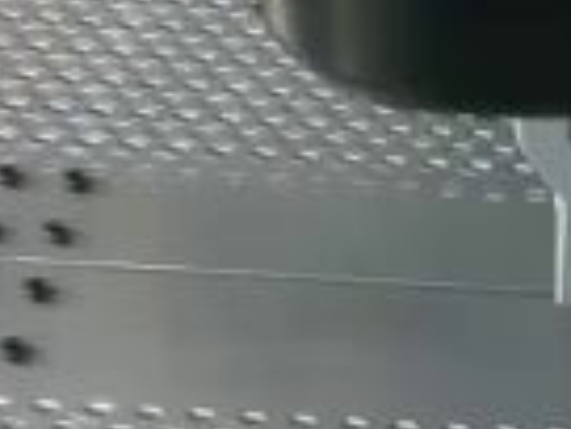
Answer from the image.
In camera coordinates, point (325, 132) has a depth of 60.8 centimetres.
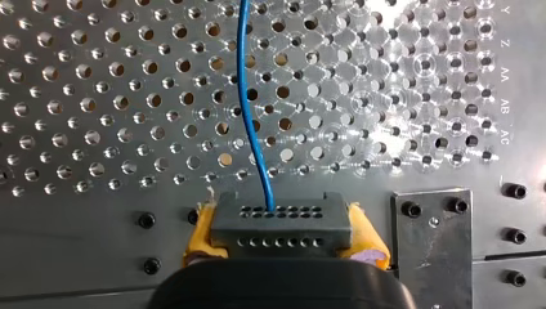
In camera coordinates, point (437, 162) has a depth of 25.4 centimetres.
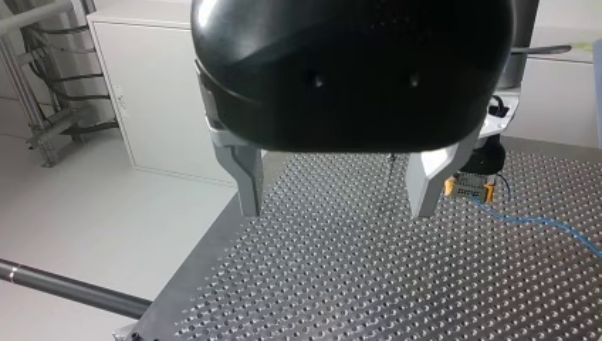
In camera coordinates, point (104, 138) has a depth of 234.5 centimetres.
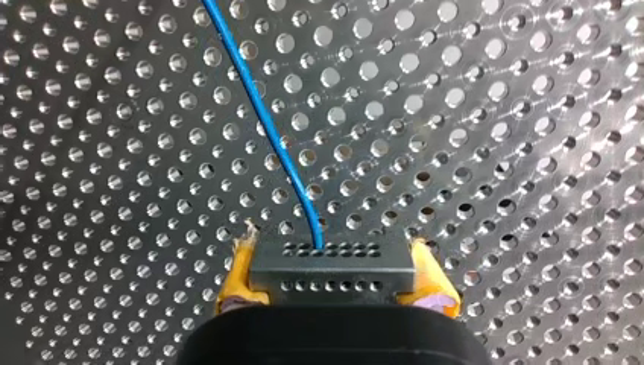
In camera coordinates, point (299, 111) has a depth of 24.2 centimetres.
